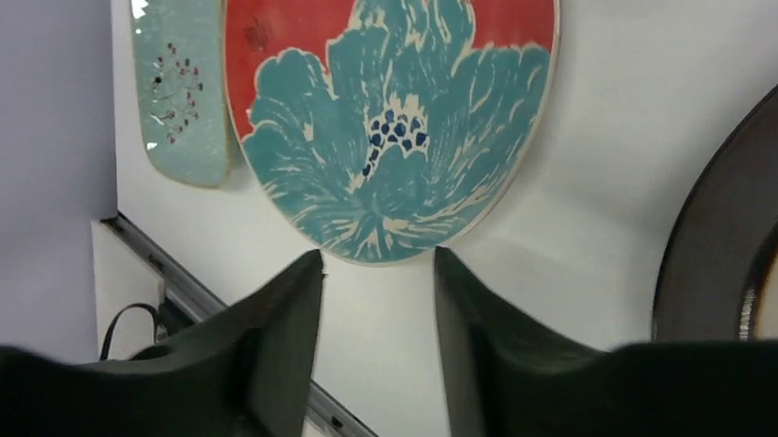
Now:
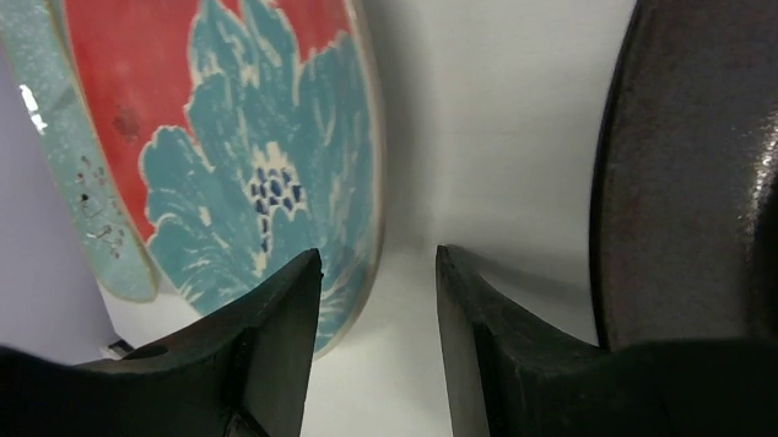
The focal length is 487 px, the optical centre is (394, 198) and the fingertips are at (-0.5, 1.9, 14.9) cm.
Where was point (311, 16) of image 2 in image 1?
[502, 20]
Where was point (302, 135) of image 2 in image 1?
[448, 99]
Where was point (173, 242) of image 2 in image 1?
[268, 145]
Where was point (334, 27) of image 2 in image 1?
[527, 36]
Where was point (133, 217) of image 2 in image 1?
[233, 114]
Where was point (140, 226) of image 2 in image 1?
[239, 123]
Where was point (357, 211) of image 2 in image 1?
[488, 165]
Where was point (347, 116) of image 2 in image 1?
[505, 99]
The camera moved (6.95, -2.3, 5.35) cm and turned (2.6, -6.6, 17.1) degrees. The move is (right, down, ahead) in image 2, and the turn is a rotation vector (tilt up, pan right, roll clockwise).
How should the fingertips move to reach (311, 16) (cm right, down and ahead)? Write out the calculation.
Match in image 1: (502, 20)
Lens distortion: small
With the camera's turn undone = (502, 20) rotated by (-2.6, 6.6, -17.1) degrees = (504, 8)
Disparity in x = 504 - 311 = 193 px
Pixels from centre = 504 - 394 = 110 px
Depth = (focal length * move right - pixels from centre * move ahead) / disparity = (487 * 6.95 - 110 * 5.35) / 193 = (3384.65 - 588.5) / 193 = 2796.15 / 193 = 14.5 cm
Right of the camera = (x - centre x) * depth / focal length = (311 - 394) * 14.5 / 487 = -2.5 cm
Down from the camera = (y - centre y) * depth / focal length = (16 - 198) * 14.5 / 487 = -5.4 cm
From the fingertips = (right, down, depth) - fingertips = (-2.5, -5.4, 14.5) - (-0.5, 1.9, 14.9) = (-2.0, -7.3, -0.4) cm
Would the fingertips close on that exact spot? no
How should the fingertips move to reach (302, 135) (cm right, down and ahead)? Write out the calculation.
Match in image 1: (448, 99)
Lens distortion: small
With the camera's turn undone = (448, 99) rotated by (-2.6, 6.6, -17.1) degrees = (475, 100)
Disparity in x = 475 - 302 = 173 px
Pixels from centre = 475 - 394 = 81 px
Depth = (focal length * move right - pixels from centre * move ahead) / disparity = (487 * 6.95 - 81 * 5.35) / 173 = (3384.65 - 433.35) / 173 = 2951.3 / 173 = 17.1 cm
Right of the camera = (x - centre x) * depth / focal length = (302 - 394) * 17.1 / 487 = -3.2 cm
Down from the camera = (y - centre y) * depth / focal length = (135 - 198) * 17.1 / 487 = -2.2 cm
From the fingertips = (right, down, depth) - fingertips = (-3.2, -2.2, 17.1) - (-0.5, 1.9, 14.9) = (-2.7, -4.1, 2.2) cm
Would the fingertips close on that exact spot? no
